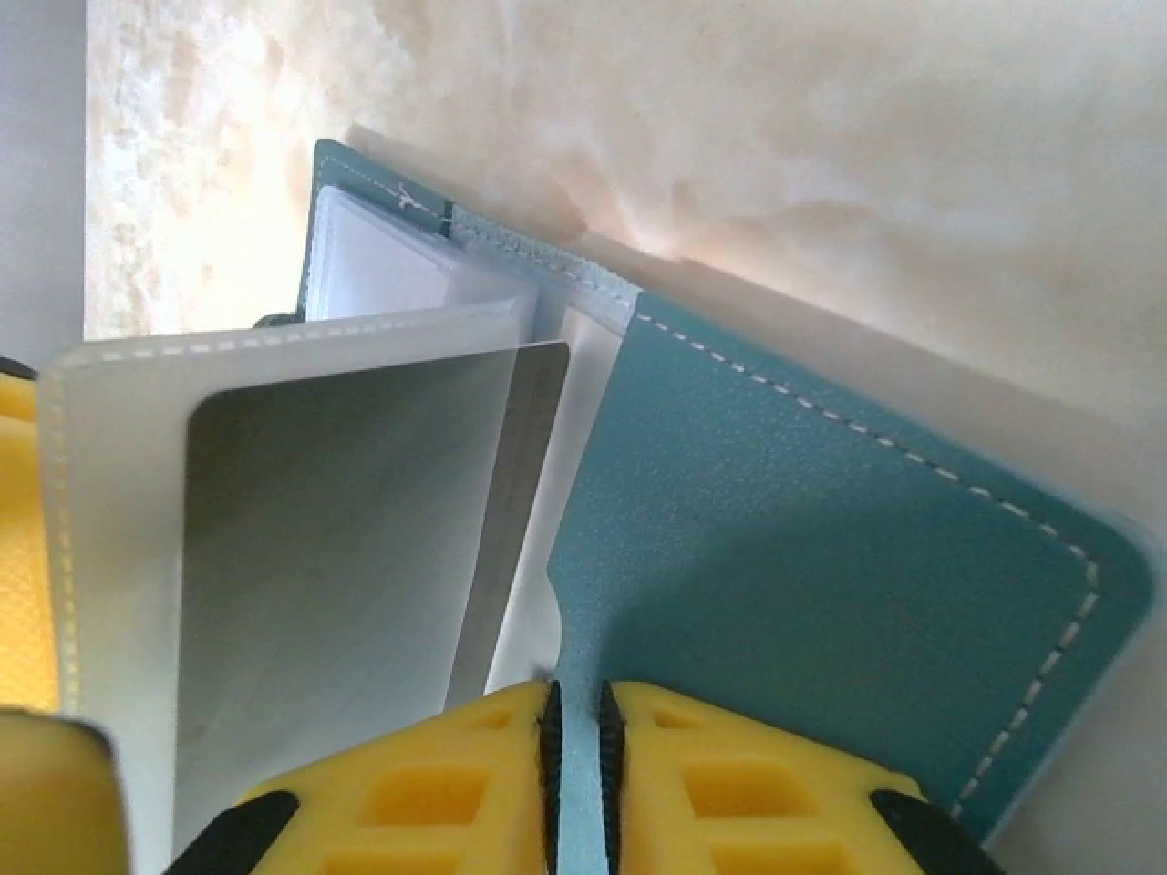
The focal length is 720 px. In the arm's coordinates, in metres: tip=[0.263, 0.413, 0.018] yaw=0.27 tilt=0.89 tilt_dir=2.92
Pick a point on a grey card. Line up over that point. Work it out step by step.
Grey card: pixel (345, 547)
Going straight down, the gripper lands at: (610, 707)
Offset right in the picture ≈ -0.015 m
Offset up in the picture ≈ 0.024 m
Picture right, in the arm's axes = (cos(yaw), sin(yaw)) = (cos(0.27), sin(0.27)) = (0.964, 0.267)
Picture up, in the arm's axes = (-sin(yaw), cos(yaw)) = (-0.267, 0.964)
Move = offset right × picture right + offset up × picture up = -0.015 × (0.964, 0.267) + 0.024 × (-0.267, 0.964) = (-0.021, 0.019) m
Goal = tip + move = (0.263, 0.413) + (-0.021, 0.019) = (0.242, 0.432) m
Length of the move = √((-0.021)² + 0.019²) = 0.028 m
Lined up already (within 0.02 m)? 0.028 ≥ 0.02, so no
